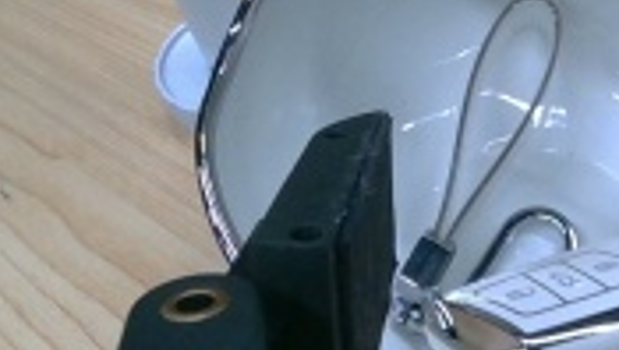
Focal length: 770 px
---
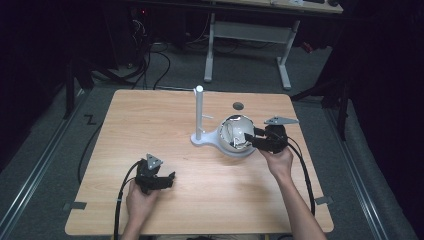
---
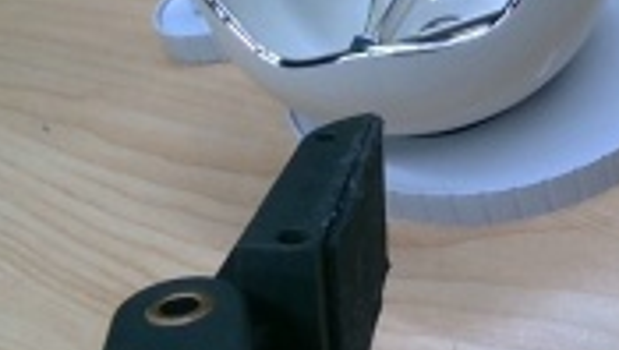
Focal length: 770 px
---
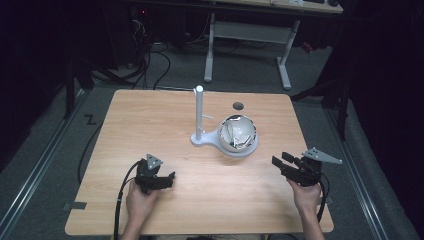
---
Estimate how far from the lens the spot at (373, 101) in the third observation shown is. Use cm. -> The distance from the camera to the spot at (373, 101) in the third observation shown is 22.0 centimetres.
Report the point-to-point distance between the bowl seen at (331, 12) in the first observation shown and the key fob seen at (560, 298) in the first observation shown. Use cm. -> From the bowl seen at (331, 12) in the first observation shown to the key fob seen at (560, 298) in the first observation shown it is 9.0 centimetres.
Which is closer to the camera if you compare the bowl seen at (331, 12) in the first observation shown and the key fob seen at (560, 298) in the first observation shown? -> The bowl seen at (331, 12) in the first observation shown and the key fob seen at (560, 298) in the first observation shown differ in depth, and the closer of them is the key fob.
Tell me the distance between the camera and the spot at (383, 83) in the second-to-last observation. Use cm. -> The spot at (383, 83) in the second-to-last observation appears at a camera distance of 21.2 centimetres.
